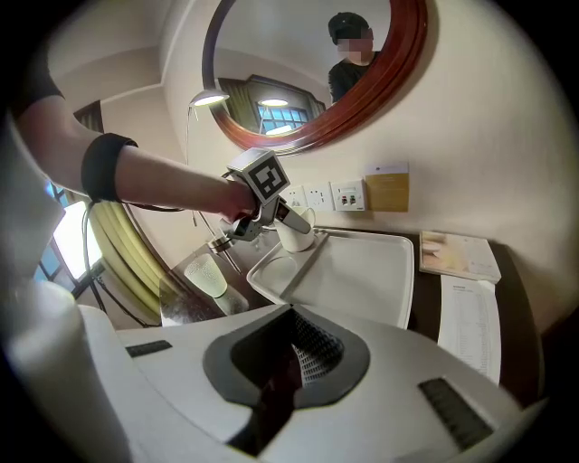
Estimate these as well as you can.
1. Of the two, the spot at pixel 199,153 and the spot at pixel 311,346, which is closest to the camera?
spot at pixel 311,346
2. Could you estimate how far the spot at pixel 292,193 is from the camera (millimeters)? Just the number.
463
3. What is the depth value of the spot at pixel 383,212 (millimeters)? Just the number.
314
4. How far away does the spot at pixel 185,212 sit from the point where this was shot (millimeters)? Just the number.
983
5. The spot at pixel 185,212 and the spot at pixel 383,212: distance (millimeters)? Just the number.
1335
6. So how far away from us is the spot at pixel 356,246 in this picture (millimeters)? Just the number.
295
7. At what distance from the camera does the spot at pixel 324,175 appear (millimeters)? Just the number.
364
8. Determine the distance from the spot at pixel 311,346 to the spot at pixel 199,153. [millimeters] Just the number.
1103
